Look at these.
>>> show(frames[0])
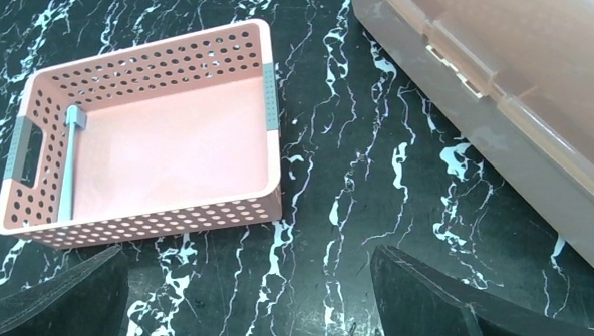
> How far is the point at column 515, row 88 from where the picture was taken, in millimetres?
336
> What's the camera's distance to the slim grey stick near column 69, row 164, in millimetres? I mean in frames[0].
514
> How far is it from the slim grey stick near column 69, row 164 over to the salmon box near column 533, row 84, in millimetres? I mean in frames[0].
486
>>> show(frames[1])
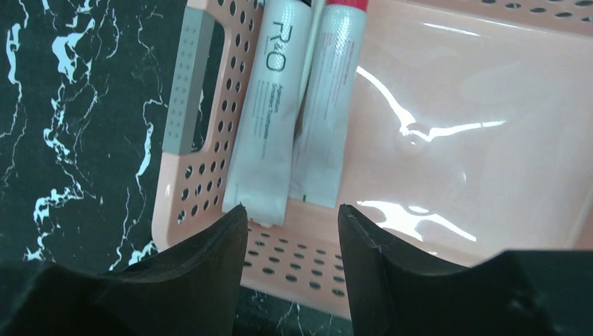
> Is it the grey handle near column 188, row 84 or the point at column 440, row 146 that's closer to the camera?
grey handle near column 188, row 84
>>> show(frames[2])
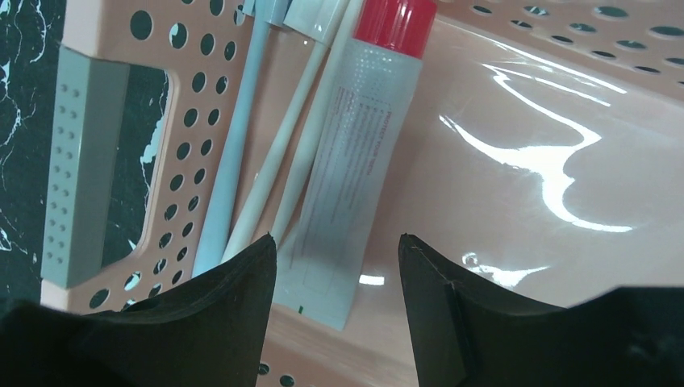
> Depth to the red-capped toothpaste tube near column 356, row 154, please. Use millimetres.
141
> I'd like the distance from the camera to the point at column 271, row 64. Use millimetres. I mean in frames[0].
438
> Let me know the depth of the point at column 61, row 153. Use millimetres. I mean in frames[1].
279
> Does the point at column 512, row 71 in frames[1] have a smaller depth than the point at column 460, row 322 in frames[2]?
No
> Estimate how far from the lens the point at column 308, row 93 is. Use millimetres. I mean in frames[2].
161
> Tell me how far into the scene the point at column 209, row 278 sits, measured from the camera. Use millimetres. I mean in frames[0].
432
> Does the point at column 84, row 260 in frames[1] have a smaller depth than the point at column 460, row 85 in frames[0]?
Yes
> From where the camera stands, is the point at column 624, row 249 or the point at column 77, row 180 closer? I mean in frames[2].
point at column 77, row 180
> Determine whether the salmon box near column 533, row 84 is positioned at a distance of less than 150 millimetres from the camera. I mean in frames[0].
No
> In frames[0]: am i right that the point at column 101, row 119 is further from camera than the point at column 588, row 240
Yes
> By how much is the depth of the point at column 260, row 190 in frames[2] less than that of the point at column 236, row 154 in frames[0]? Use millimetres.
318
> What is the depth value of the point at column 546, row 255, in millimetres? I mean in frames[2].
160
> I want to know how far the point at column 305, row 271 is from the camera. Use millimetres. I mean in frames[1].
197
